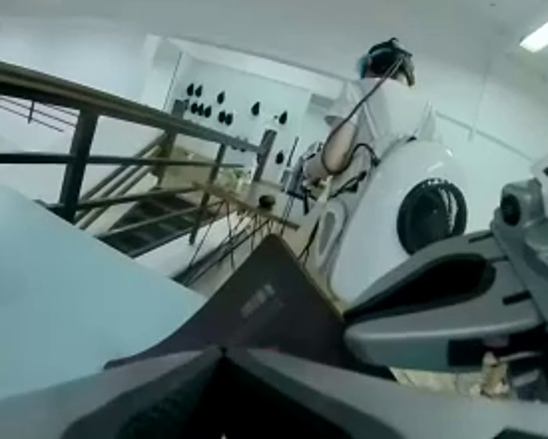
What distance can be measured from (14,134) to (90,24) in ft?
7.83

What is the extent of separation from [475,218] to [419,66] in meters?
1.85

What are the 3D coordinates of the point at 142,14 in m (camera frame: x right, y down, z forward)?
(-1.808, -2.991, 3.511)

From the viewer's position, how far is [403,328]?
0.15m

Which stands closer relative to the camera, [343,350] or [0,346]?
[343,350]

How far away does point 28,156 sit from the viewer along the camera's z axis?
2.098 feet

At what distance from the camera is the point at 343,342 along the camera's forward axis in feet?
0.56

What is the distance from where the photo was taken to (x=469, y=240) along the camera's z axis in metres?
0.19

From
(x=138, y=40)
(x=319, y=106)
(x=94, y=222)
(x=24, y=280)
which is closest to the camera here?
(x=24, y=280)

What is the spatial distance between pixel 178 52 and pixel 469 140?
5.01 m

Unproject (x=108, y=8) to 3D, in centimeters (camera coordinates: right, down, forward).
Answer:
(-243.1, -327.2, 352.9)

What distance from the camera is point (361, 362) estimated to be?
0.17 meters

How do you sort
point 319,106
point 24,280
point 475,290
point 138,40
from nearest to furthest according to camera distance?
point 475,290 → point 24,280 → point 138,40 → point 319,106

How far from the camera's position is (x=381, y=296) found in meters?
0.19

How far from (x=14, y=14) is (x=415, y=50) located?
6942mm

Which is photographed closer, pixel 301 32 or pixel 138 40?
pixel 301 32

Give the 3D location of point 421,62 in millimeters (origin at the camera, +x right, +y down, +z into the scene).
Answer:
(1756, -1754, 3142)

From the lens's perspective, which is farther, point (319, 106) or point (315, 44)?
point (319, 106)

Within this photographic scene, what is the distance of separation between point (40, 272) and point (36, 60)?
6.29 metres

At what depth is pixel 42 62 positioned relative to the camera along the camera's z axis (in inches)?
159.84

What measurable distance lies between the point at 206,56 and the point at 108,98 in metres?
5.12

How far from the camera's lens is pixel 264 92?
5325mm

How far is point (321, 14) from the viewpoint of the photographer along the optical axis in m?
3.20
